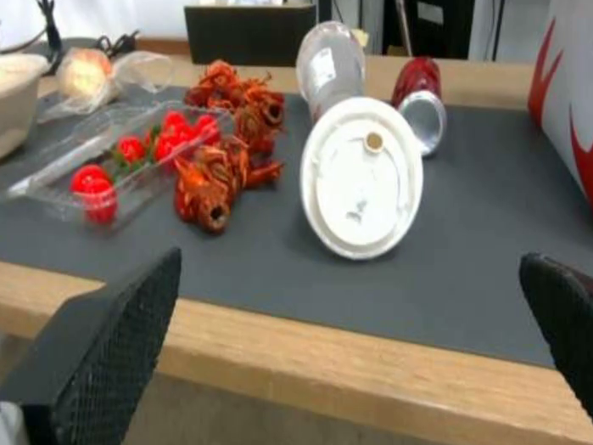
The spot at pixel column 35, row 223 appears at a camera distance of 40.1 centimetres.
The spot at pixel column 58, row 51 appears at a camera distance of 82.0 centimetres.
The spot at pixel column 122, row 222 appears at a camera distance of 38.7 centimetres.
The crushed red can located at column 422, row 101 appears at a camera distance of 44.0 centimetres.
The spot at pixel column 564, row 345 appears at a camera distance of 10.1 centimetres.
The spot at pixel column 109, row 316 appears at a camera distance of 8.8 centimetres.
